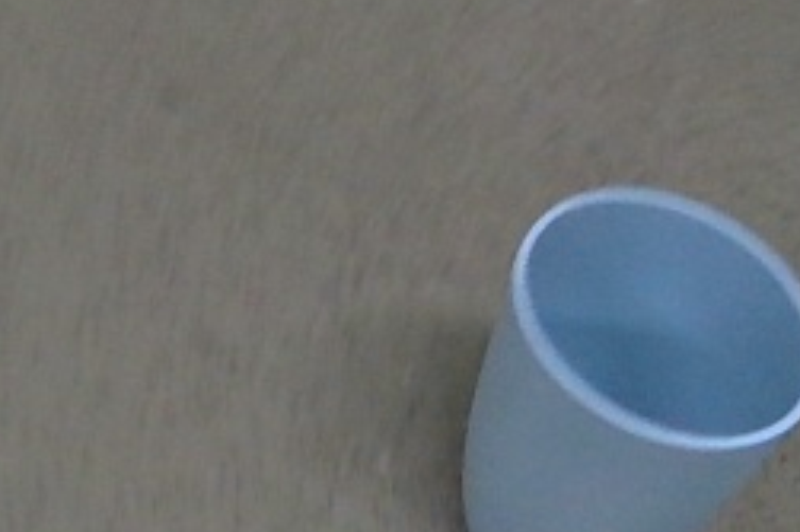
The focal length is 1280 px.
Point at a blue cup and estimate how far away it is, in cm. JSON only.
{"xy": [658, 342], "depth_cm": 36.3}
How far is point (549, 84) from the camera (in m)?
0.55
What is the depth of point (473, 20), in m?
0.57
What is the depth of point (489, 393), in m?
0.34
